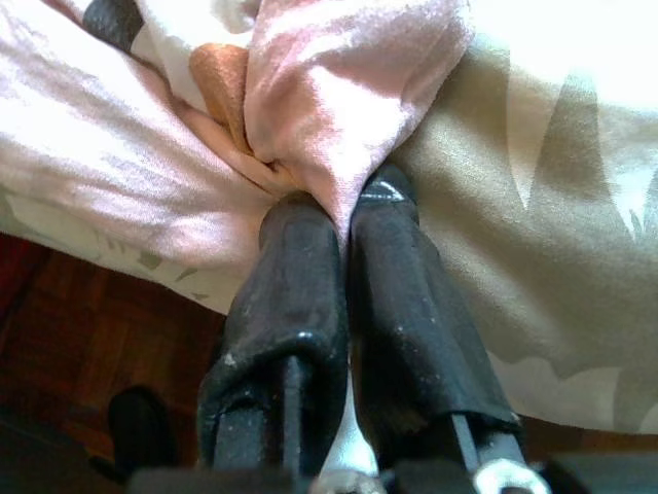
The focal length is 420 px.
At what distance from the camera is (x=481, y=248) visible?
0.300 ft

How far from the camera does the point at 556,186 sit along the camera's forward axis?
0.081 meters

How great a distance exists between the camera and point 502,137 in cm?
8.3

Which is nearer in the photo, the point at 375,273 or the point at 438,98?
the point at 375,273

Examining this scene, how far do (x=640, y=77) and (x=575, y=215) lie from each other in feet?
0.089

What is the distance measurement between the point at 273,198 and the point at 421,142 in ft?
0.114

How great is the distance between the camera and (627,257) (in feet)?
0.265

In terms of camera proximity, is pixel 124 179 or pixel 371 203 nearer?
pixel 371 203

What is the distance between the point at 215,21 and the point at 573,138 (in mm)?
75

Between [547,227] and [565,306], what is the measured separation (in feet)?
0.071

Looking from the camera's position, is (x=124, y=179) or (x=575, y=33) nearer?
(x=575, y=33)

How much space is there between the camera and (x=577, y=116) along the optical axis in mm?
78

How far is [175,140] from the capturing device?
3.78 inches

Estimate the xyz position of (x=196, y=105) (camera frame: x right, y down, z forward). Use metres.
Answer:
(-0.029, -0.031, 0.092)

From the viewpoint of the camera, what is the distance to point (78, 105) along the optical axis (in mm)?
97

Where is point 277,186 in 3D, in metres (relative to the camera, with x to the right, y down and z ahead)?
(-0.010, -0.012, 0.091)

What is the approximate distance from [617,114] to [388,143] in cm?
4.3

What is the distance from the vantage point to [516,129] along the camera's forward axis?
8.1 cm

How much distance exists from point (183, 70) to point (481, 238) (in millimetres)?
74

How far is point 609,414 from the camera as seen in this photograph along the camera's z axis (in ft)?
0.368

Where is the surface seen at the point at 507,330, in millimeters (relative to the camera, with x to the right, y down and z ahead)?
(45, 21, 100)
